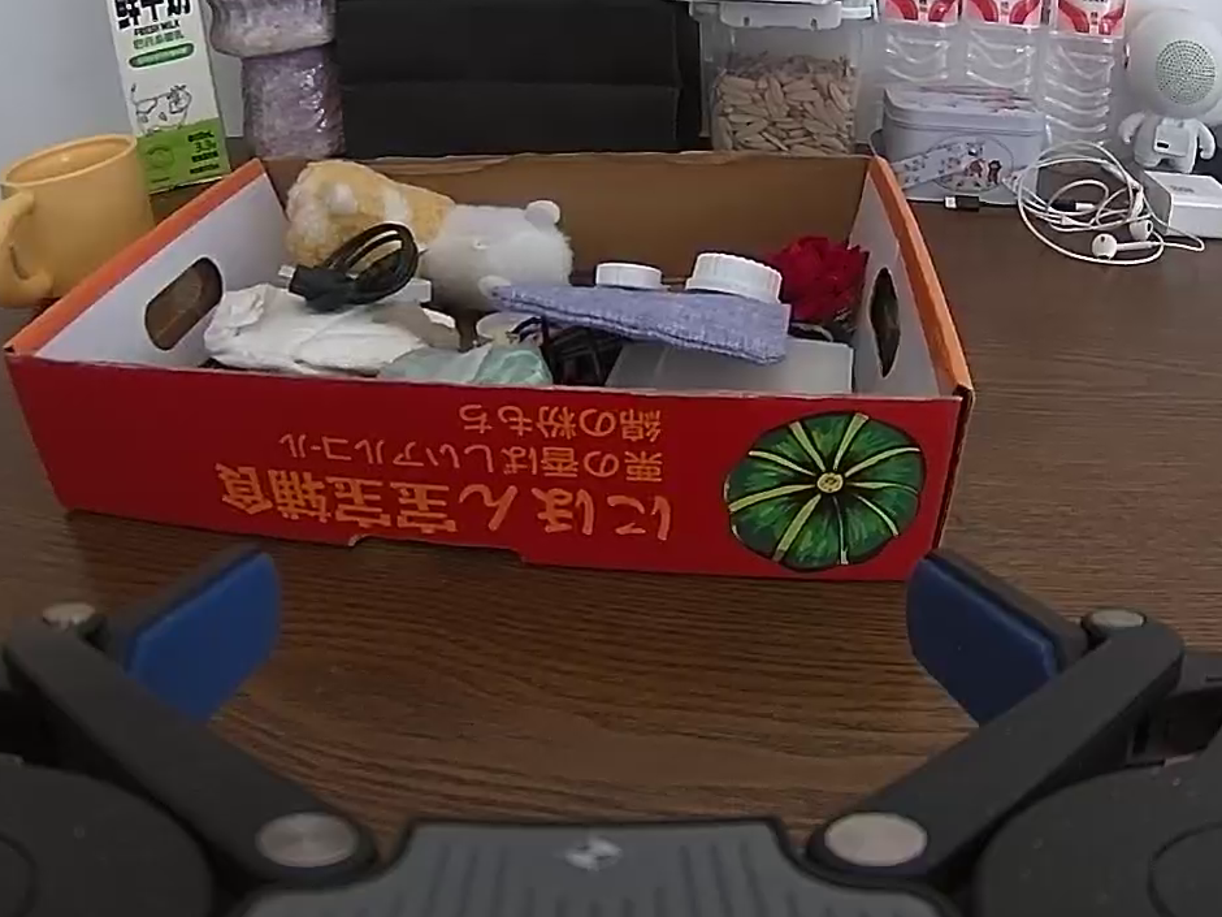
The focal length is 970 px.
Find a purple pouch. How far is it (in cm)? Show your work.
Pixel: (648, 320)
Endpoints: (501, 288), (788, 338)
Size in the image = √((788 − 501)² + (338 − 288)²) = 291 px
Physical size ≈ 9.7 cm
Distance = focal length × physical size ÷ size in the image = 970 × 9.7 ÷ 291 = 32.3 cm
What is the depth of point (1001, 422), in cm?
36.9
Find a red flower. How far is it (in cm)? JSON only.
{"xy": [817, 268], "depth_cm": 42.2}
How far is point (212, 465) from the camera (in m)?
0.307
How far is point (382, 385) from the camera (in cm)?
27.8
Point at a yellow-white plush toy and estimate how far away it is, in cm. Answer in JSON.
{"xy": [388, 203], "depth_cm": 42.1}
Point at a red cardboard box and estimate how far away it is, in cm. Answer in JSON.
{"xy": [466, 470], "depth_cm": 28.9}
